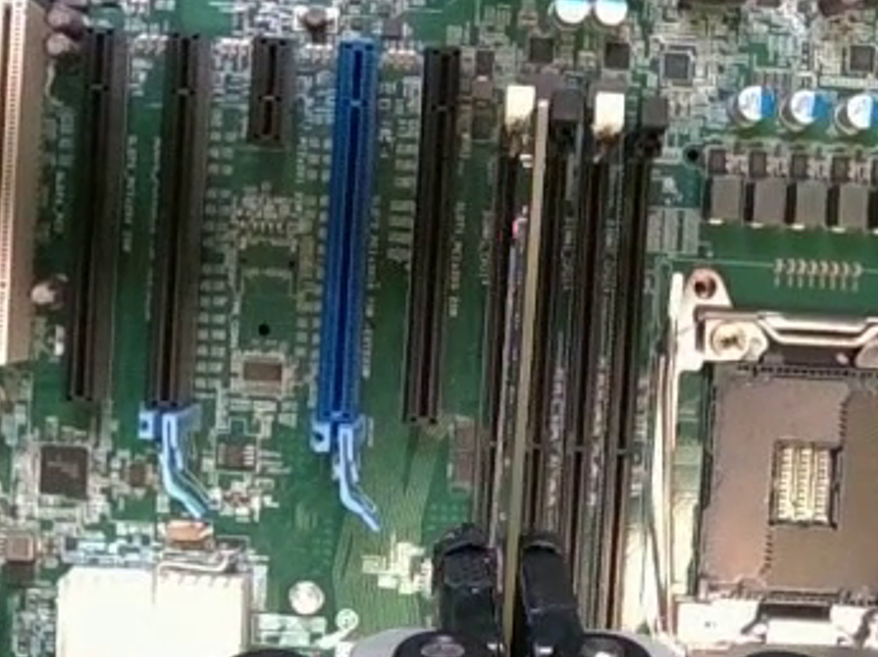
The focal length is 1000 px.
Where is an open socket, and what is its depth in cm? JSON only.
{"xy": [825, 460], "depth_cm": 24.8}
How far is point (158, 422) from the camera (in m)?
0.233
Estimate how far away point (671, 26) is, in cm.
24.7
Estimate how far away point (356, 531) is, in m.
0.249
